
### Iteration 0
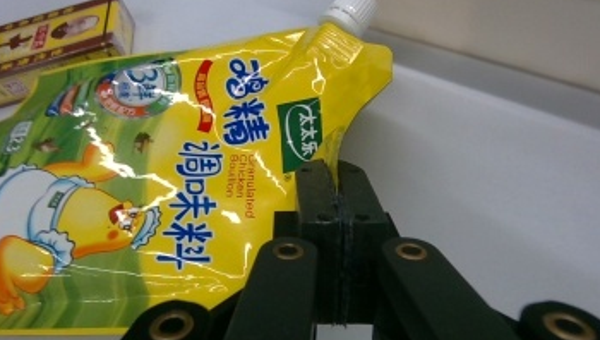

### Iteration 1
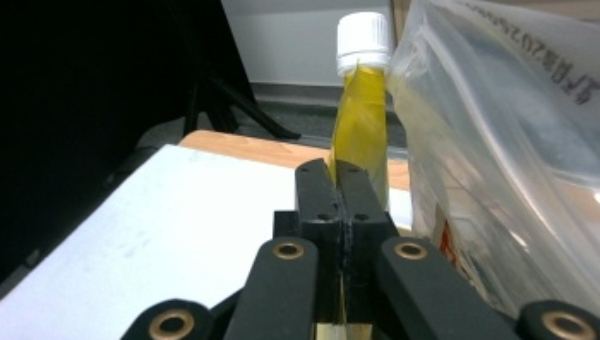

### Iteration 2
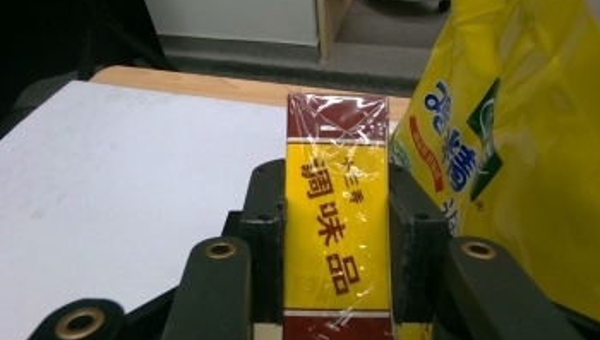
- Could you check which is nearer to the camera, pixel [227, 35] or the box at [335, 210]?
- the box at [335, 210]
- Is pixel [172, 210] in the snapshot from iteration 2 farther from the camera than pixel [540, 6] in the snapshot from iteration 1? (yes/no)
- no
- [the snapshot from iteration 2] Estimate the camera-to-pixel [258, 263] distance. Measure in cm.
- roughly 7.7 cm
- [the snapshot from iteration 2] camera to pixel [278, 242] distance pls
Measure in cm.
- roughly 7.7 cm
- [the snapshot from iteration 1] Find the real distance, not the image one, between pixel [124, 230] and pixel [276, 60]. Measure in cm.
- roughly 129.5 cm
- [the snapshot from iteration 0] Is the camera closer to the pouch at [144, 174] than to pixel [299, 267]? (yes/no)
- no
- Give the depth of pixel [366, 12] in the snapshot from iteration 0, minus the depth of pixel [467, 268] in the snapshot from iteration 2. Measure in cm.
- 11.5 cm
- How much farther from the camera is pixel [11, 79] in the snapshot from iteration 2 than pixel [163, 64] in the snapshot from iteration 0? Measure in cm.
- 107.2 cm
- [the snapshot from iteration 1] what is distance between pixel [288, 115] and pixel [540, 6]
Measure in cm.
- roughly 99.5 cm
